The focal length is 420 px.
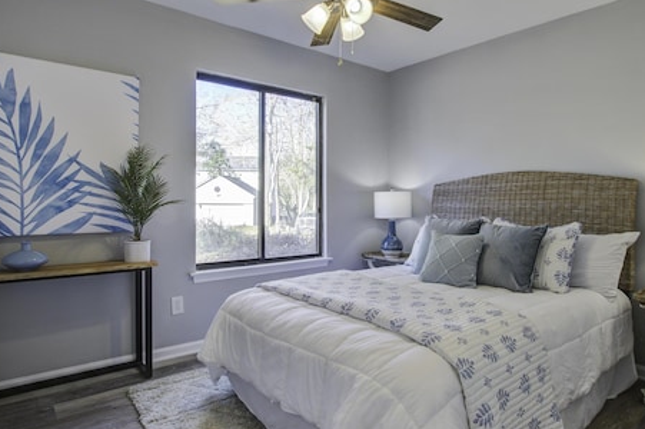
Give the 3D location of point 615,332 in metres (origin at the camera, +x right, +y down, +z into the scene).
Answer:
(1.74, 0.70, 2.34)

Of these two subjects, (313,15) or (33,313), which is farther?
(33,313)

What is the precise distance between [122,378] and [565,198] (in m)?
3.42

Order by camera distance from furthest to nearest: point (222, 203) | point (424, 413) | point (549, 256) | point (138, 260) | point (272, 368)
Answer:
point (222, 203)
point (138, 260)
point (549, 256)
point (272, 368)
point (424, 413)

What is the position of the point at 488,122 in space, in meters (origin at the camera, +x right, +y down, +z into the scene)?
(1.51, -0.84, 3.64)

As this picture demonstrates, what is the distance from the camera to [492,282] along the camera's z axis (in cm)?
254

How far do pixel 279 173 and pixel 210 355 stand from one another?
1.91m

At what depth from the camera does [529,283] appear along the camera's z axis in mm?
2470

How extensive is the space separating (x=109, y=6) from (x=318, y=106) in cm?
189

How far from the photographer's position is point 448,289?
97.5 inches

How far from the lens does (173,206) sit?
3.39 metres

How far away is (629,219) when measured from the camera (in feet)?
8.67

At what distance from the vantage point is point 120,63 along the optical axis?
3.14 m

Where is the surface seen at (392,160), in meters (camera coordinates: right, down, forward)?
(0.80, -0.60, 4.63)

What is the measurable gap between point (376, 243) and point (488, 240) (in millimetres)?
2021

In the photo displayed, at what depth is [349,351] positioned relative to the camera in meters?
1.67

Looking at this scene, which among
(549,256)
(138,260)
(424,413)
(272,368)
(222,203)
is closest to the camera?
(424,413)

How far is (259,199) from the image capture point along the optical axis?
12.7 ft

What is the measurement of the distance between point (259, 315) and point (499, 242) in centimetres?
154

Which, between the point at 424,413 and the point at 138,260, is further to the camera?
the point at 138,260

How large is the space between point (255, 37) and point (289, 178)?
4.18 feet

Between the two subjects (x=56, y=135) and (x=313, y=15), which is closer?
(x=313, y=15)

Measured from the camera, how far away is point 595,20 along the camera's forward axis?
9.41 ft
